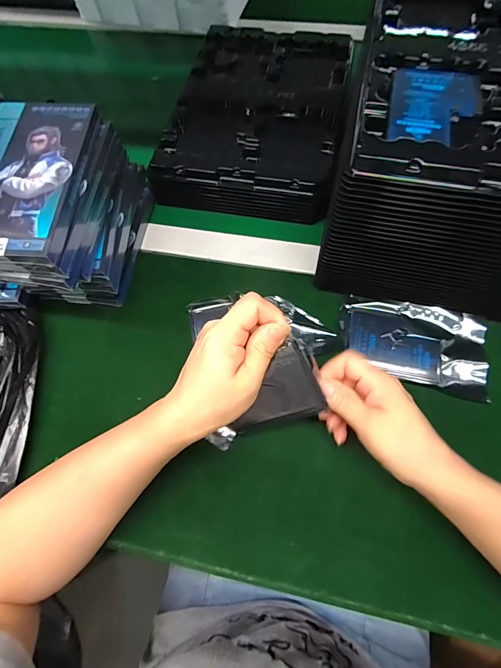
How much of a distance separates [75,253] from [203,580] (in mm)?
449

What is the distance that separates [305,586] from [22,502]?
23.1 cm

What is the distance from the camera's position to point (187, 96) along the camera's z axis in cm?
45.4

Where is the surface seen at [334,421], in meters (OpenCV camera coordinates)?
(0.073, 0.076, 0.298)

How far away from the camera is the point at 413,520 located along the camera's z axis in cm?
27.9

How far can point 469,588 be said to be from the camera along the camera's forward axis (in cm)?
26.4

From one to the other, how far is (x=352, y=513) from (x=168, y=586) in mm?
365

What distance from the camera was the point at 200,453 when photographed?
329 mm

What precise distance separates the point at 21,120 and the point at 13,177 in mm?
68

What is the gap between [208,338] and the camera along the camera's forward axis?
24.6 cm

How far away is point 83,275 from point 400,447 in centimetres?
30.2

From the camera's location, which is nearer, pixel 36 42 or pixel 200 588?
pixel 200 588

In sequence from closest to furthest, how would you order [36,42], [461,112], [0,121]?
[461,112] → [0,121] → [36,42]

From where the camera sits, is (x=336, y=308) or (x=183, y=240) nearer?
(x=336, y=308)

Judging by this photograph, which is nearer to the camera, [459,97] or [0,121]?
[459,97]

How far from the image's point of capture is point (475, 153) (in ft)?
0.74

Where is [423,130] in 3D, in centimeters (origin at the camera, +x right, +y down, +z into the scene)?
(12.6, -14.9, 25.0)

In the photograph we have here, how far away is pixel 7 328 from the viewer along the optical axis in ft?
1.24

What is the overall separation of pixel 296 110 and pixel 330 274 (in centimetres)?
22.8

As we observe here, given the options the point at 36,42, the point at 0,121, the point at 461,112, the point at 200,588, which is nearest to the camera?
the point at 461,112

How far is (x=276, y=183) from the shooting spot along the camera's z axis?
0.38 m

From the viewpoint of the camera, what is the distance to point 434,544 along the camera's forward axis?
27.4cm

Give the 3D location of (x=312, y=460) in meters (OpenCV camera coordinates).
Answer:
(0.056, 0.114, 0.307)
